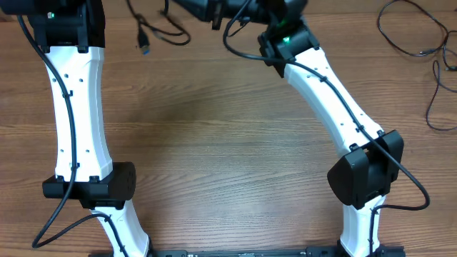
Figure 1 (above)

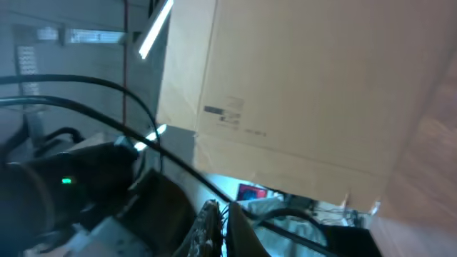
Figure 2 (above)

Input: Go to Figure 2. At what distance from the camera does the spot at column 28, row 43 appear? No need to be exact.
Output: ~211 cm.
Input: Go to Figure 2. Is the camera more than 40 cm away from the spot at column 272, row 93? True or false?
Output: True.
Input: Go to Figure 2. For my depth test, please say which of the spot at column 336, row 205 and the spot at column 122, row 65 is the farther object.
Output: The spot at column 122, row 65.
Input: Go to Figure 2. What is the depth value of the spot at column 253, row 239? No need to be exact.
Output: ~6 cm.
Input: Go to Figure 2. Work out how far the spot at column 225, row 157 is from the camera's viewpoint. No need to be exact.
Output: ~81 cm.
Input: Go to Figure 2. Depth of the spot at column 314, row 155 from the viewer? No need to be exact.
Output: ~77 cm.
